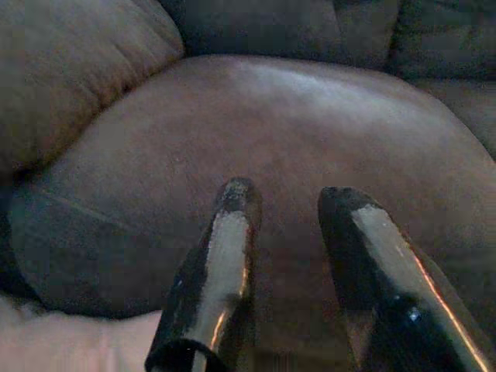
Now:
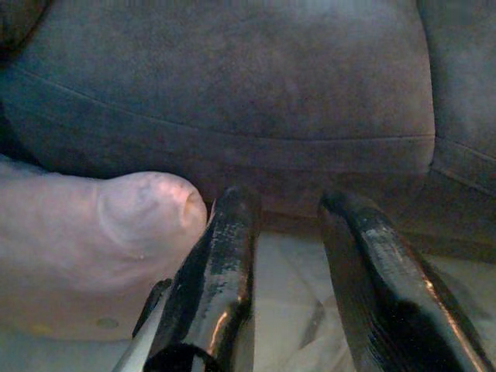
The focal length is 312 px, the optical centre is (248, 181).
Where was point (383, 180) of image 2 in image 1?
[491, 318]
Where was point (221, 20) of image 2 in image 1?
[265, 134]
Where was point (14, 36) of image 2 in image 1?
[42, 156]
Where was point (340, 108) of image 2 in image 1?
[417, 223]
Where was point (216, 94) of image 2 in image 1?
[264, 212]
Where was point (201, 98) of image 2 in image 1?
hidden
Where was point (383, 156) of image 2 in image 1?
[485, 285]
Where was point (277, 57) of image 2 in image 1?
[331, 169]
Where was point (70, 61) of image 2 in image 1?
[98, 180]
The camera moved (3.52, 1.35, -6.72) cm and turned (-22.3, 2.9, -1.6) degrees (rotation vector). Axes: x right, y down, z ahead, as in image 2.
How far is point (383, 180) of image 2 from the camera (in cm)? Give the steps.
In image 1: (491, 318)
Lens distortion: small
Corrected for the turn = (491, 318) rotated by (22.3, -2.9, 1.6) degrees = (446, 192)
Disparity in x = 446 - 383 = 63 px
Pixels from centre = 446 - 248 = 198 px
Depth = (focal length · move right - pixels from centre · move ahead) / disparity = (312 · 3.52 - 198 · (-6.72)) / 63 = (1098.24 - (-1330.56)) / 63 = 2428.8 / 63 = 38.6 cm
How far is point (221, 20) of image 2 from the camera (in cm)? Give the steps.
In image 1: (265, 134)
Lens distortion: small
Corrected for the turn = (265, 134) rotated by (22.3, -2.9, 1.6) degrees = (254, -5)
Disparity in x = 254 - 221 = 33 px
Pixels from centre = 254 - 248 = 6 px
Depth = (focal length · move right - pixels from centre · move ahead) / disparity = (312 · 3.52 - 6 · (-6.72)) / 33 = (1098.24 - (-40.32)) / 33 = 1138.56 / 33 = 34.5 cm
